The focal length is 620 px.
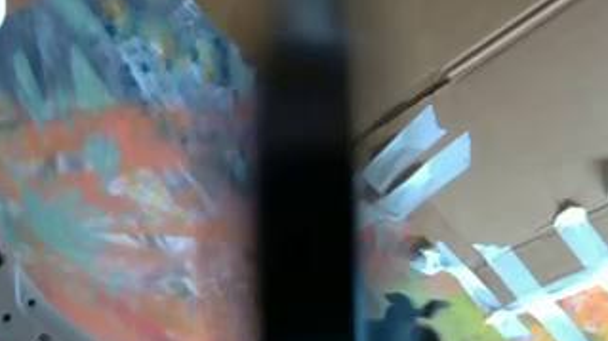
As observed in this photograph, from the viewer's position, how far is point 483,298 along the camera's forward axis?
1.116m

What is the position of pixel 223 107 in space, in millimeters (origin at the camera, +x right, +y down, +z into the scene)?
(-132, -105, 1029)

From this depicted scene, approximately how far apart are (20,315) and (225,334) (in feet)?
3.284

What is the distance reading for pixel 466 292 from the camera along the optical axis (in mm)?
1121

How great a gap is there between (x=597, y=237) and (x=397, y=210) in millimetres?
317

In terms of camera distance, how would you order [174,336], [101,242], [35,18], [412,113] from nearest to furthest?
[412,113] < [35,18] < [101,242] < [174,336]

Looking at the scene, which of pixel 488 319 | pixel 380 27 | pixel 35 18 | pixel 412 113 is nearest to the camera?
pixel 380 27

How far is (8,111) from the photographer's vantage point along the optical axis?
1182 millimetres

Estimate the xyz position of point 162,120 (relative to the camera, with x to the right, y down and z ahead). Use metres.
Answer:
(-0.245, -0.088, 1.086)

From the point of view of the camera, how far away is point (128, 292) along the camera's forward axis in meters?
1.398

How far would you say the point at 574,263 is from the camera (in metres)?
1.012

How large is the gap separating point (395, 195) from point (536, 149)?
240 millimetres

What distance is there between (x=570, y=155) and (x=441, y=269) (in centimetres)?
32.2

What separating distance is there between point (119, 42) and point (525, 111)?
645 millimetres

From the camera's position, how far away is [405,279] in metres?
1.140

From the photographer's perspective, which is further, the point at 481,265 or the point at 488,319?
the point at 488,319

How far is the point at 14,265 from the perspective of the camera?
44.1 centimetres

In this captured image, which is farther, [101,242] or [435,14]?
[101,242]

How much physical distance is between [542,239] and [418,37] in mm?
401

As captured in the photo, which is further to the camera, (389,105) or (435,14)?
(389,105)

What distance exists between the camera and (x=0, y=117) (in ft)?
3.931

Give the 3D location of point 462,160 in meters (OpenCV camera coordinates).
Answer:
(0.245, -0.016, 0.953)

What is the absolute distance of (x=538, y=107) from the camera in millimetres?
864
